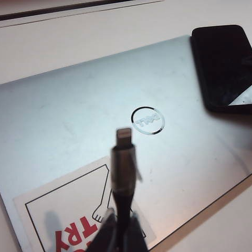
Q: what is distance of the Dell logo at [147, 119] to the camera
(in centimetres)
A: Around 28.0 cm.
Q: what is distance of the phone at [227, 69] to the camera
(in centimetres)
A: Around 34.1 cm.
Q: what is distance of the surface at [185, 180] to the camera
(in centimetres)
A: Around 24.3 cm.
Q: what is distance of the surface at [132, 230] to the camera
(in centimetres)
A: Around 8.3 cm.
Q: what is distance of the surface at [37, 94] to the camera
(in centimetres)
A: Around 27.9 cm.
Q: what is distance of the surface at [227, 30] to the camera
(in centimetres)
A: Around 39.6 cm.
